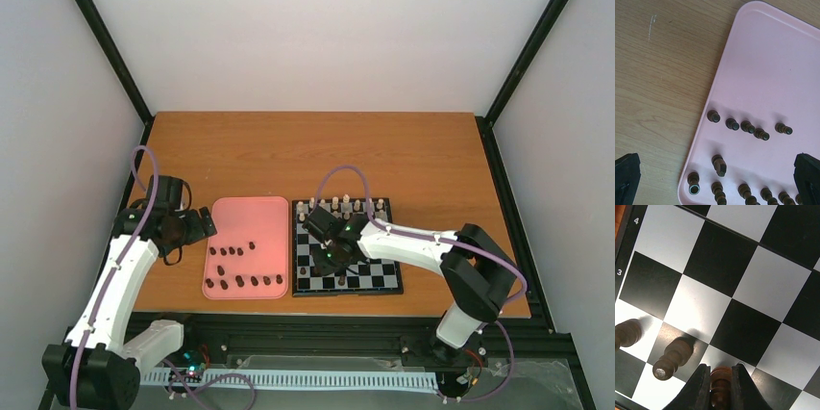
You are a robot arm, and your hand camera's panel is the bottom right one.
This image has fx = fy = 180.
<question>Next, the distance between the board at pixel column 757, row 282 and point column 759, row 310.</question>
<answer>about 16 millimetres</answer>
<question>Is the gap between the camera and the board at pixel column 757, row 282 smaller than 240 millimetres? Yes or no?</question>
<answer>yes</answer>
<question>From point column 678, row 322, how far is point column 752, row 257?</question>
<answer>about 58 millimetres</answer>
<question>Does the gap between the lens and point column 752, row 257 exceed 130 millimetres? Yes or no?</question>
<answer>no</answer>
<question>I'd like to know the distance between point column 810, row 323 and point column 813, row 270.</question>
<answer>about 29 millimetres</answer>
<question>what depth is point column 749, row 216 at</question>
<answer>about 95 millimetres</answer>
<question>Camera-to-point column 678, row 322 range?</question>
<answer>about 111 millimetres</answer>
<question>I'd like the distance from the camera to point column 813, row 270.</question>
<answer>about 96 millimetres</answer>
